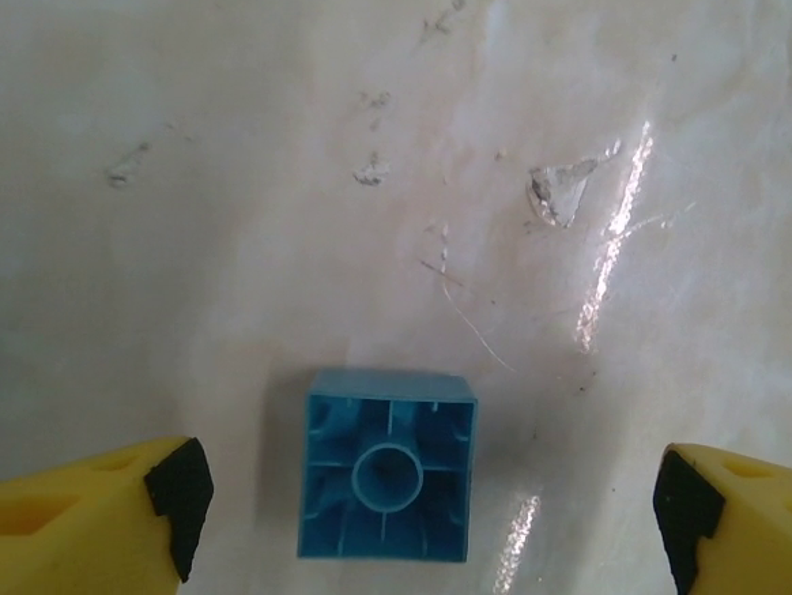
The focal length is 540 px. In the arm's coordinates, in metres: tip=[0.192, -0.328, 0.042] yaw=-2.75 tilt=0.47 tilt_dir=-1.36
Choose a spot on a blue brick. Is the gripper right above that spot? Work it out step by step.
Blue brick: pixel (388, 464)
Spot straight below the gripper: (425, 447)
Error right in the picture ≈ -0.007 m
Error up in the picture ≈ -0.005 m
Picture right, in the arm's axes = (cos(yaw), sin(yaw)) = (cos(-2.75), sin(-2.75)) = (-0.924, -0.382)
Picture up, in the arm's axes = (-sin(yaw), cos(yaw)) = (0.382, -0.924)
Move = error right × picture right + error up × picture up = -0.007 × (-0.924, -0.382) + (-0.005) × (0.382, -0.924) = (0.005, 0.007) m
Goal = tip + move = (0.192, -0.328) + (0.005, 0.007) = (0.197, -0.321) m
Length of the move = √(0.005² + 0.007²) = 0.009 m
Lined up (within 0.02 m)? 0.009 < 0.02, so yes
